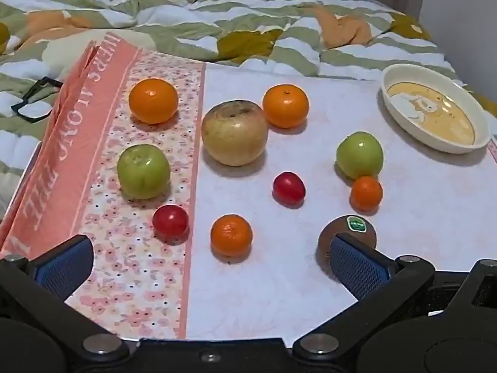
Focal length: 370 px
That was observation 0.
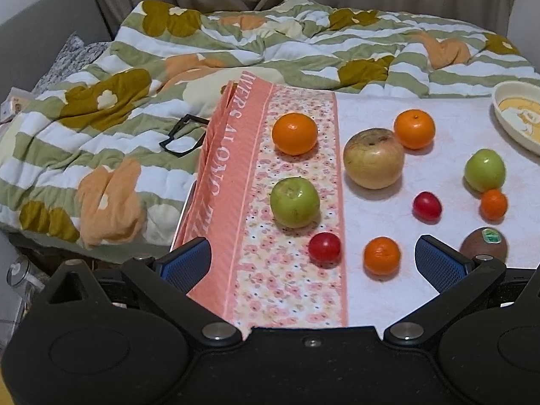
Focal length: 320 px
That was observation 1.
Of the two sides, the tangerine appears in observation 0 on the left.
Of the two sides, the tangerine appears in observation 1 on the right.
